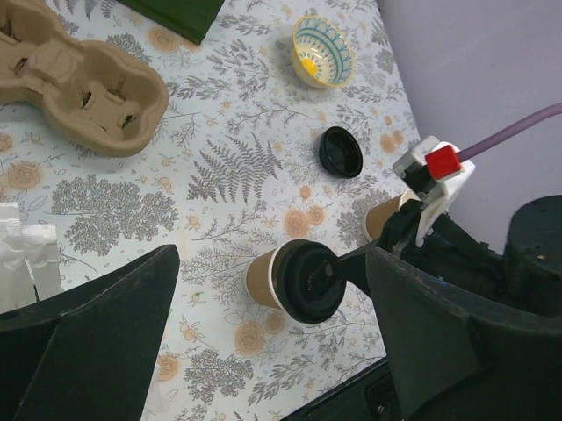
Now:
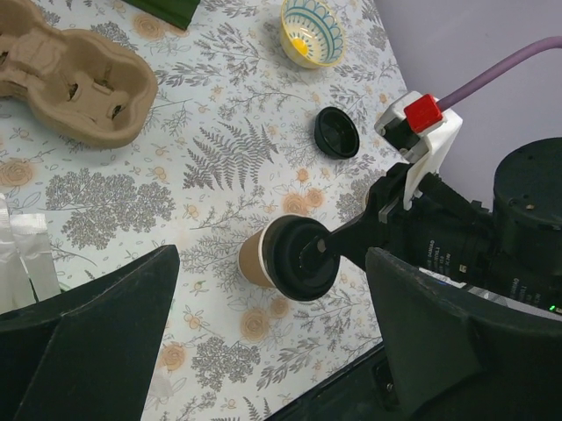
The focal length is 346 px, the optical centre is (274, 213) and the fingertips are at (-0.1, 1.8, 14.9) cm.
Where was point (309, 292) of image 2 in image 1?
[315, 315]
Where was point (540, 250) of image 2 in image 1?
[546, 296]
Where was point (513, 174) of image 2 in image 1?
[527, 224]
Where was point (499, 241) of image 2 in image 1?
[506, 284]
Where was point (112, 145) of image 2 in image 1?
[121, 154]
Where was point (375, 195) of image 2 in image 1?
[389, 229]
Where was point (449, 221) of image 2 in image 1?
[458, 260]
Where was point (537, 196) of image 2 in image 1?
[549, 248]
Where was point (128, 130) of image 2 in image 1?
[138, 140]
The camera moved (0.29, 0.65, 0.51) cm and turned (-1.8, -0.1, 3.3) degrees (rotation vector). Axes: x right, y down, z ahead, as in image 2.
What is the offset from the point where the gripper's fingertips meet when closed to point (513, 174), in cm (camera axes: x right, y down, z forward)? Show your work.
Match in image 1: (527, 224)
Lens distortion: too large to triangulate
Depth ≈ 18.1 cm
Right of the camera ≈ 12.7 cm
Down from the camera ≈ -2.1 cm
From the fingertips = (right, down, depth) − fingertips = (12.7, -2.1, 18.1) − (-0.1, 1.8, 14.9) = (12.8, -3.9, 3.2) cm
Between the fingers? no
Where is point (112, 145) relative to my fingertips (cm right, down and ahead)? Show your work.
Match in image 1: (121, 154)
Lens distortion: small
Without the rotation = (121, 154) rotated by (1.8, 0.1, -3.3) degrees = (117, 152)
Disparity in y = 152 − 145 = 7 px, too small to triangulate
Depth ≈ 34.3 cm
Right of the camera ≈ -16.2 cm
Down from the camera ≈ -6.9 cm
From the fingertips = (right, down, depth) − fingertips = (-16.2, -6.9, 34.3) − (-0.1, 1.8, 14.9) = (-16.1, -8.7, 19.4) cm
Between the fingers? no
